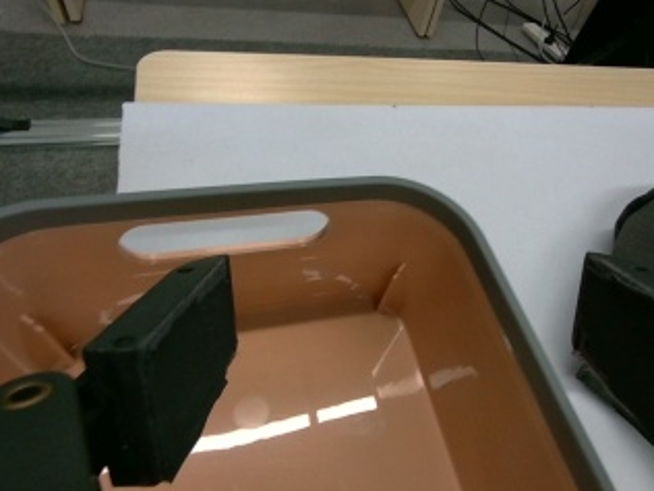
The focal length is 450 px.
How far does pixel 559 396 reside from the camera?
14.2 cm

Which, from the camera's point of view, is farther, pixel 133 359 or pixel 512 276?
pixel 512 276

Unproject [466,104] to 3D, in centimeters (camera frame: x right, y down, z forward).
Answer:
(13.3, -13.4, 41.7)

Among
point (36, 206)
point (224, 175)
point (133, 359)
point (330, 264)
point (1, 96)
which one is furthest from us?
point (1, 96)

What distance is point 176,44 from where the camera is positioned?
1.49m

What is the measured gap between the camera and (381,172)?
326 mm

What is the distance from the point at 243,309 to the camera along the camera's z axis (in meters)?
0.24

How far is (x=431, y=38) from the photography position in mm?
1764

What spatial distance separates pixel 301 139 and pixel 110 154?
3.305 ft

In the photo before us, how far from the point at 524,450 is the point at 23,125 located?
4.538 feet

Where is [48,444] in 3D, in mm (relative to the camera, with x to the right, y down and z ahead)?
(-32, 23, 55)

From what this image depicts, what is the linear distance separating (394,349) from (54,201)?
6.58 inches

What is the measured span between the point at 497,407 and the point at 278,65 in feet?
1.15

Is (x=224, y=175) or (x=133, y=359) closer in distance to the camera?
(x=133, y=359)

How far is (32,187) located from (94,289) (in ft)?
3.52

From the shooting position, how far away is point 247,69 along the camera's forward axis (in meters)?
0.41

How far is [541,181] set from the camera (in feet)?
1.13

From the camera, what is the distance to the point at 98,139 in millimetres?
1208

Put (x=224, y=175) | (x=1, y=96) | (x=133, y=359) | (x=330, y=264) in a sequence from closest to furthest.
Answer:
(x=133, y=359), (x=330, y=264), (x=224, y=175), (x=1, y=96)

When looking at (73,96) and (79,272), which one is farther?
(73,96)

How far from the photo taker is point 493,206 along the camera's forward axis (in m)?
0.32

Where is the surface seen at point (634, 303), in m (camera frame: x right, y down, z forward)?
(0.054, 0.010, 0.074)

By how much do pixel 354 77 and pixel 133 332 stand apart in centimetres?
39.3
